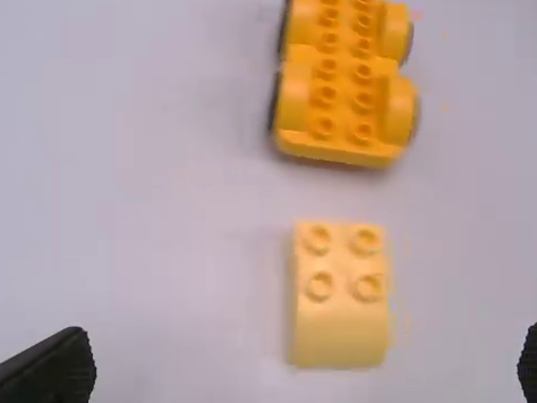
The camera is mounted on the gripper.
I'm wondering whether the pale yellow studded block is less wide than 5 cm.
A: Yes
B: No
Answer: A
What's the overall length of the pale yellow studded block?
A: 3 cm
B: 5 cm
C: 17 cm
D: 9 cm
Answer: B
